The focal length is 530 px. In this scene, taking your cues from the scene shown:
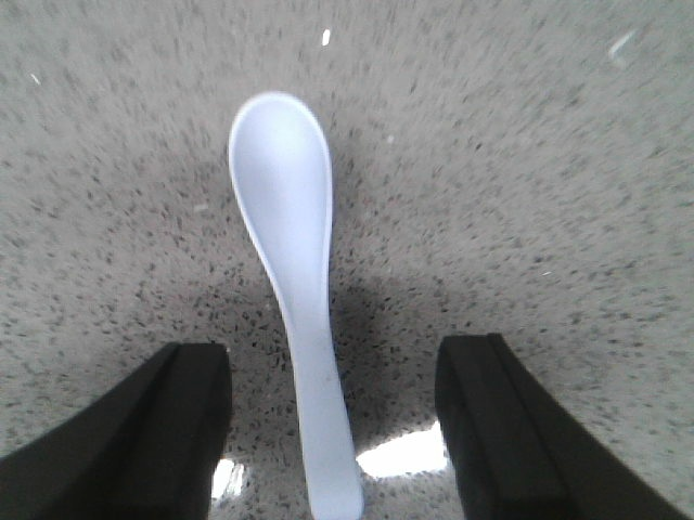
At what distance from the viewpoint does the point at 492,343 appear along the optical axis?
103 mm

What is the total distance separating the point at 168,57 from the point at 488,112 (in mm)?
134

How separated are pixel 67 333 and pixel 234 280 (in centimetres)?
6.2

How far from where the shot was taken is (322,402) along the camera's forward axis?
182 millimetres

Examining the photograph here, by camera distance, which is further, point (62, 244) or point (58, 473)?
point (62, 244)

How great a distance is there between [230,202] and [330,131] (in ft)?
0.164

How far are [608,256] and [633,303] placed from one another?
0.021 metres

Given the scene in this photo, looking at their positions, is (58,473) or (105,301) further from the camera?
(105,301)

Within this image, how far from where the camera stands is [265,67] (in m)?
0.223

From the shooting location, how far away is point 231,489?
0.620 feet

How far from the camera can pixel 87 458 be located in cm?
6.9

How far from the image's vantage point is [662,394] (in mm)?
205

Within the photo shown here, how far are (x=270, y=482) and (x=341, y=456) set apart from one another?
2.9 centimetres

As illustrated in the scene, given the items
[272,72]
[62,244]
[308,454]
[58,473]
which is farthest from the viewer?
[272,72]

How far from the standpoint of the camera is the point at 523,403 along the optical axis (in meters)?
0.087

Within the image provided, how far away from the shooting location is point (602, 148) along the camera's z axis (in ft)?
0.736

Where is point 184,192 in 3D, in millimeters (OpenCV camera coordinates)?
(-58, -18, 210)

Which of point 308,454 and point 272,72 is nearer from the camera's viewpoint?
point 308,454

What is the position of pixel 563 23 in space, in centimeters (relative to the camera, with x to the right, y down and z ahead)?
(10.1, -9.4, 23.6)

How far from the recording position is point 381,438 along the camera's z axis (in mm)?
196

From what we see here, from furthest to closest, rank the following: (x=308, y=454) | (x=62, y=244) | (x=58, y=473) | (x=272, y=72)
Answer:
(x=272, y=72)
(x=62, y=244)
(x=308, y=454)
(x=58, y=473)

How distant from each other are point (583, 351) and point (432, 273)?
65 millimetres

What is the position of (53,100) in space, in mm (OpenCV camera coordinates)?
(-111, -54, 213)
